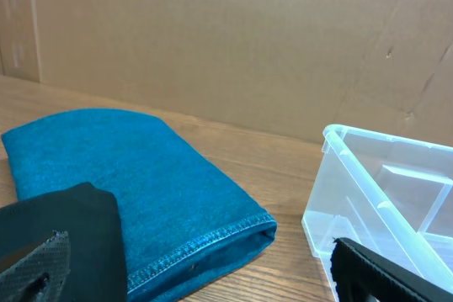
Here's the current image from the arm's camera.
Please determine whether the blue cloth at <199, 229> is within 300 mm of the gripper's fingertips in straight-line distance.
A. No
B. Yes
B.
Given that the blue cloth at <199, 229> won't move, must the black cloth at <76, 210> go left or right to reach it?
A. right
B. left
A.
